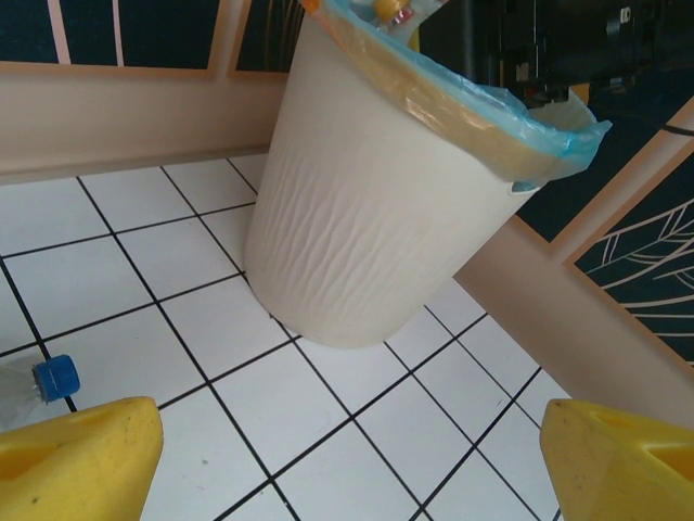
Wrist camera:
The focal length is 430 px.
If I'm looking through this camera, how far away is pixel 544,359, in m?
approx. 0.648 m
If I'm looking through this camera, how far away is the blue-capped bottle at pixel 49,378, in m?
approx. 0.302 m
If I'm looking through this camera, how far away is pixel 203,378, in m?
approx. 0.389 m
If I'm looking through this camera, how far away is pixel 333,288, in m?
approx. 0.401 m
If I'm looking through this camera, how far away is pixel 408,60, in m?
approx. 0.254 m
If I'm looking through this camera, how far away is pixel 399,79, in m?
approx. 0.260 m
